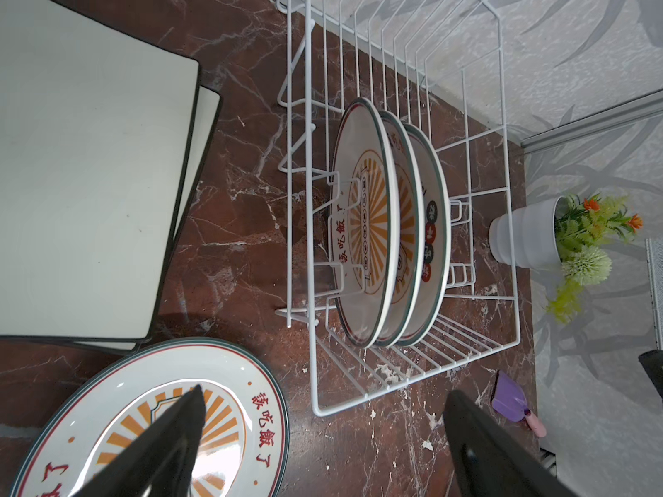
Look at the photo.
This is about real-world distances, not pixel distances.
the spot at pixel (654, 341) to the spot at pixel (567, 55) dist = 55.1 cm
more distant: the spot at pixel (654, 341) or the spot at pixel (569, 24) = the spot at pixel (654, 341)
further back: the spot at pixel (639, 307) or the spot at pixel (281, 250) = the spot at pixel (639, 307)
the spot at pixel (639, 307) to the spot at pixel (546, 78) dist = 48.1 cm
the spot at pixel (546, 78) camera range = 54.7 cm
